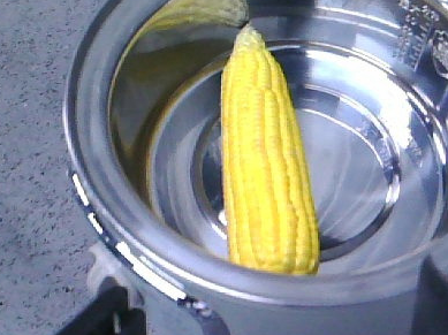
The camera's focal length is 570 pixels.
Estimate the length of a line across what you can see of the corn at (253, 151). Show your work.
Actual size ~ 4.5 cm
Opposite edges: (222, 154), (301, 147)
Apparent size = sqrt((301 - 222)**2 + (154 - 147)**2) = 79 px
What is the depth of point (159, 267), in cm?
24.3
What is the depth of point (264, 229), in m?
0.285
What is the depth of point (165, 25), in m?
0.330
